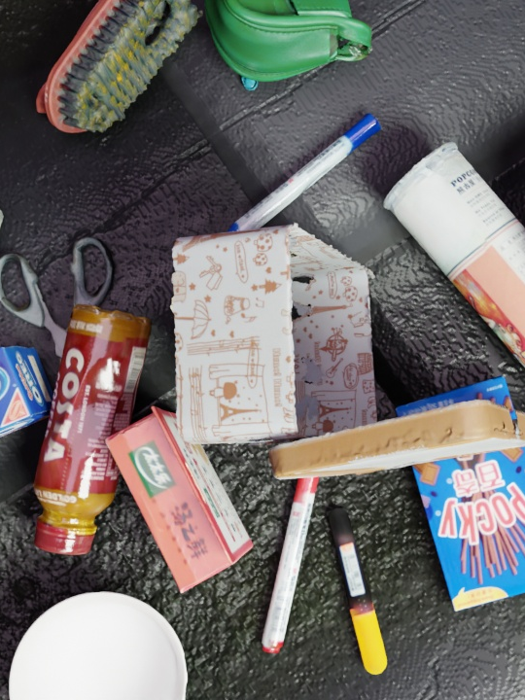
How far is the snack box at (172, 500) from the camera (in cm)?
61.1
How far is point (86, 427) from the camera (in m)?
0.614
